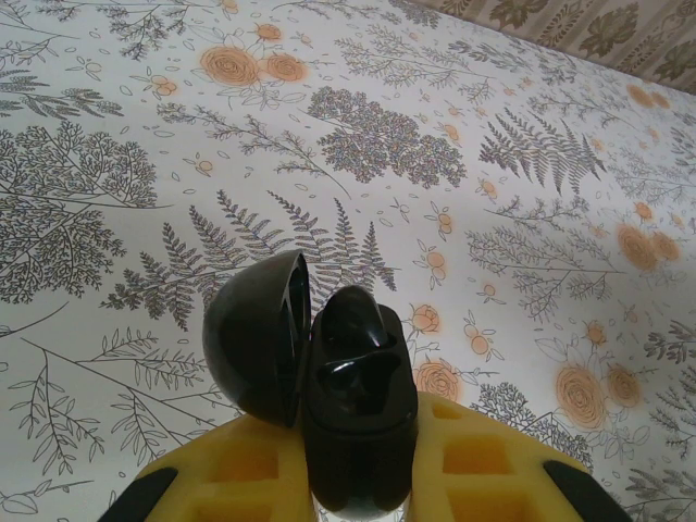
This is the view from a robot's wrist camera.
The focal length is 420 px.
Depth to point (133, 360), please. 19.3 centimetres.
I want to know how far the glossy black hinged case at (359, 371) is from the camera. 7.7 centimetres.
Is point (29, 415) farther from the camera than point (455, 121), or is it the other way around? Point (455, 121).
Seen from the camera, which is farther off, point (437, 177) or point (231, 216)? Point (437, 177).
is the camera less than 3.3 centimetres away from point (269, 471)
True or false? False.
